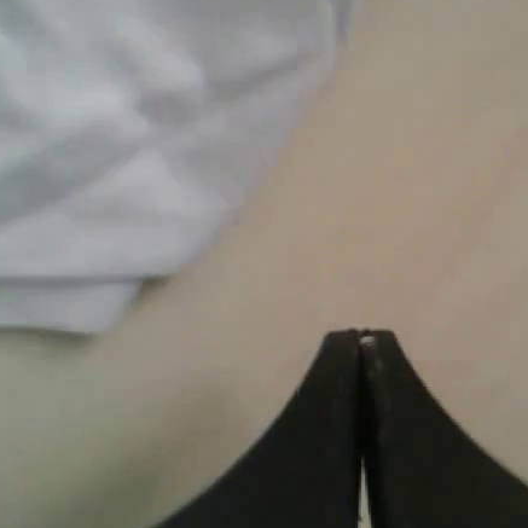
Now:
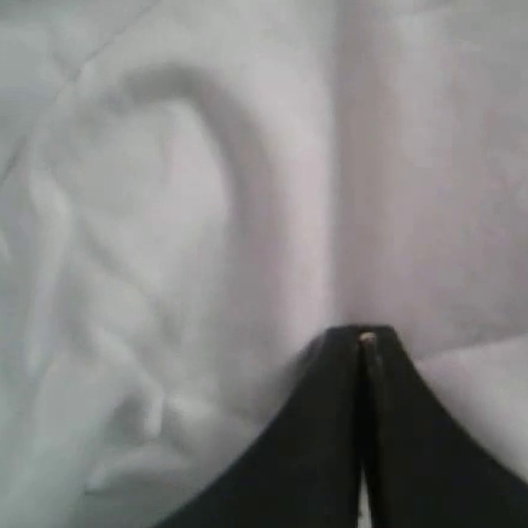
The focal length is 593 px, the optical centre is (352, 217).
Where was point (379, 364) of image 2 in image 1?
on the gripper
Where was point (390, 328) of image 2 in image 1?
moved
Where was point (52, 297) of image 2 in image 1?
out of view
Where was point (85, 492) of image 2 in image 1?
out of view
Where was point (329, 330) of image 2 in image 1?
moved
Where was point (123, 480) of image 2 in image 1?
out of view
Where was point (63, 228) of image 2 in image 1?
out of view
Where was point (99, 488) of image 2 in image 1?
out of view
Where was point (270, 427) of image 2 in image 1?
on the gripper
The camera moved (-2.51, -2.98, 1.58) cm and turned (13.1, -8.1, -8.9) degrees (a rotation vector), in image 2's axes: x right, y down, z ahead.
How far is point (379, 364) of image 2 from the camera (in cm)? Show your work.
Match in image 1: it moves with the camera, so can't triangulate
Estimated depth ≈ 10.0 cm
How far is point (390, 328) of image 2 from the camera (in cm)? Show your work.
Match in image 1: it moved, so can't triangulate
Estimated depth ≈ 11.6 cm
